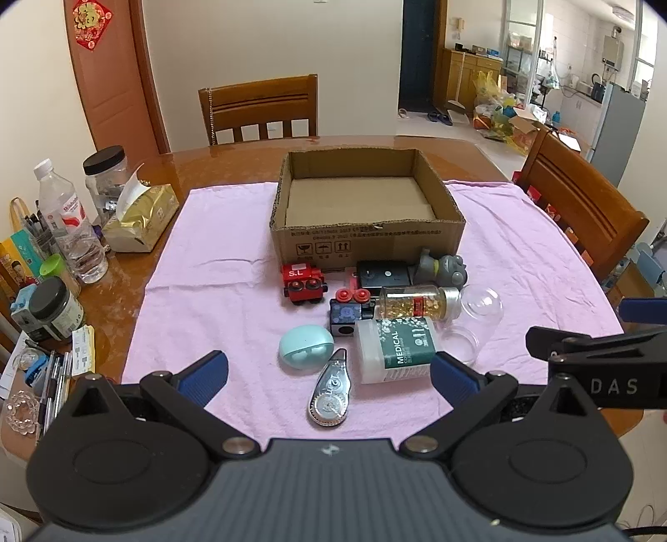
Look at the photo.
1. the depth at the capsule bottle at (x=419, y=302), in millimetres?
330 millimetres
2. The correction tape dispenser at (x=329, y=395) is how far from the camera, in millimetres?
294 millimetres
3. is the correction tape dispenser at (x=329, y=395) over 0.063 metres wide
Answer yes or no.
no
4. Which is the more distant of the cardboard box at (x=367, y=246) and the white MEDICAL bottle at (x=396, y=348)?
the cardboard box
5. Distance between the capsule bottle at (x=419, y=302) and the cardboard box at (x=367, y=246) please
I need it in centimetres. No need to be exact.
10 centimetres
